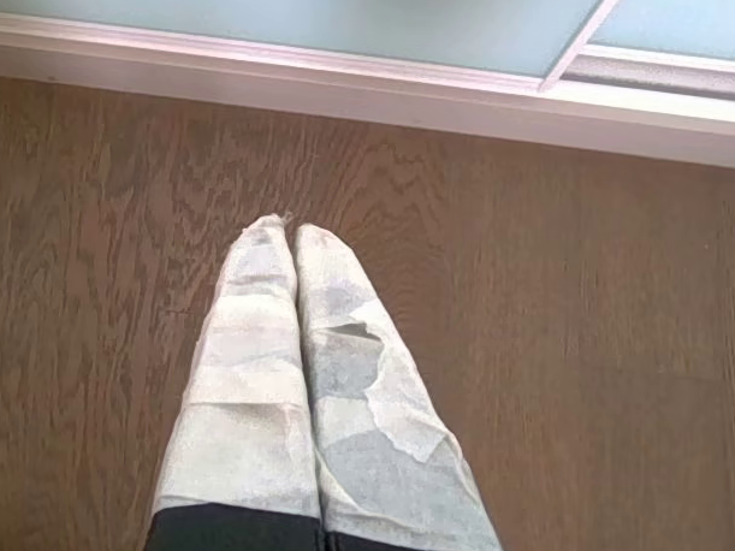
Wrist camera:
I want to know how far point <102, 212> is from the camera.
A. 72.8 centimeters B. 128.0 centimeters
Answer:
A.
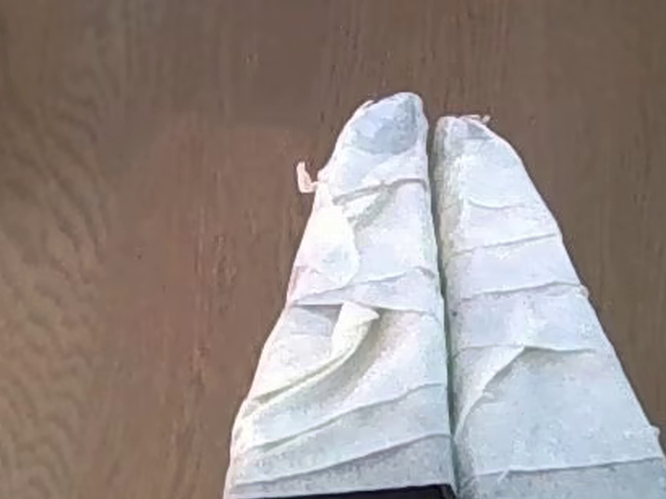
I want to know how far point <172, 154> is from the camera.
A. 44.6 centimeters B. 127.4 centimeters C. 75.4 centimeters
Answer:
C.
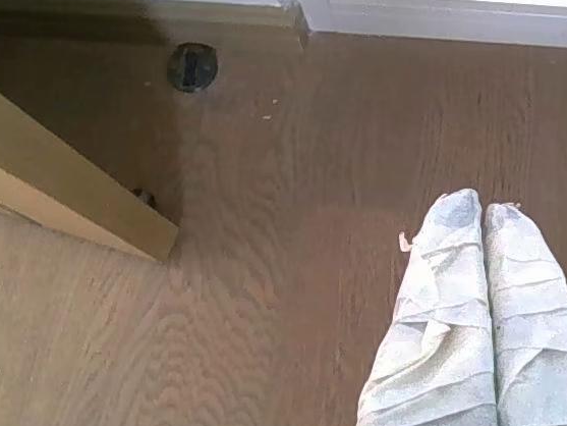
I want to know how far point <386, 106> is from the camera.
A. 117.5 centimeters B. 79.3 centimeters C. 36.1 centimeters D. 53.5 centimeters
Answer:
B.
